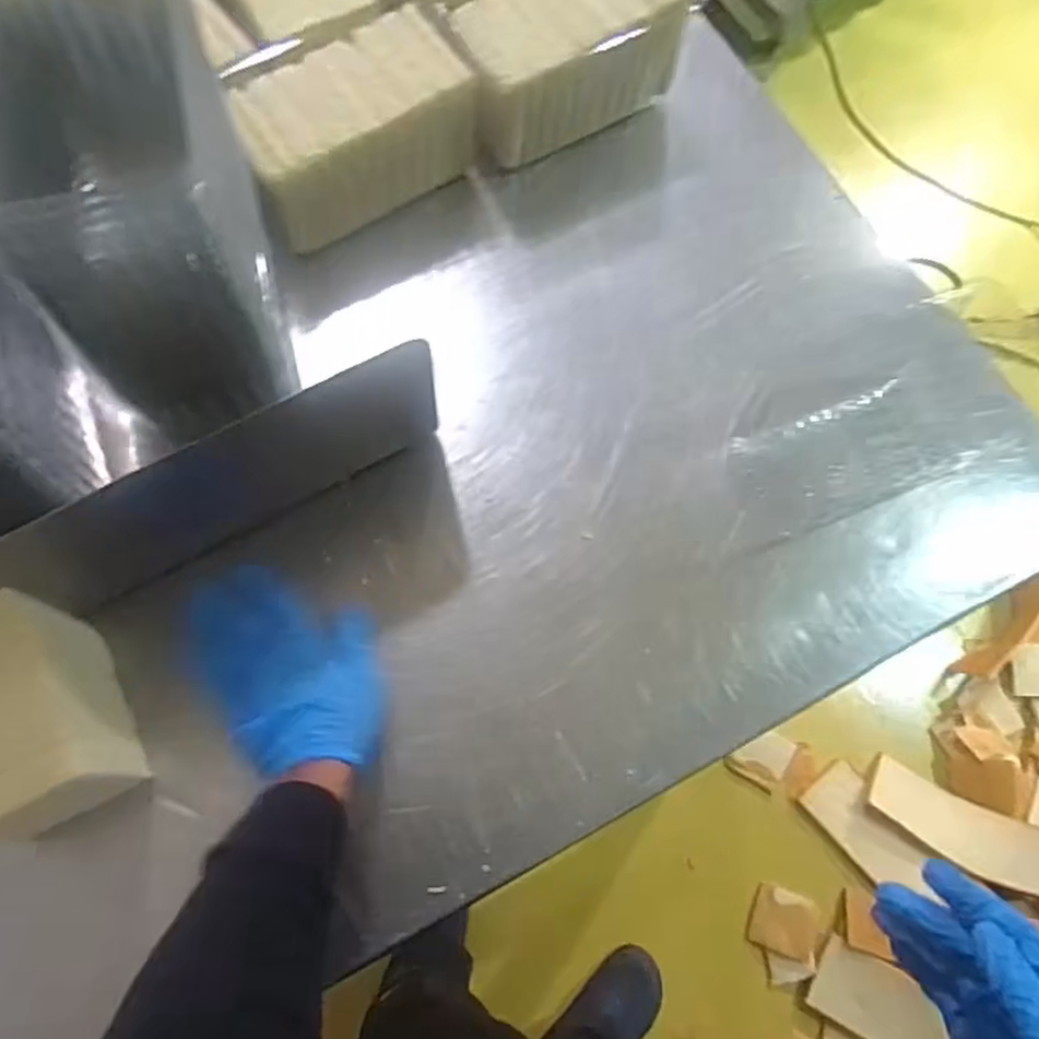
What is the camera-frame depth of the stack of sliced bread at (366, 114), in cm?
63.7
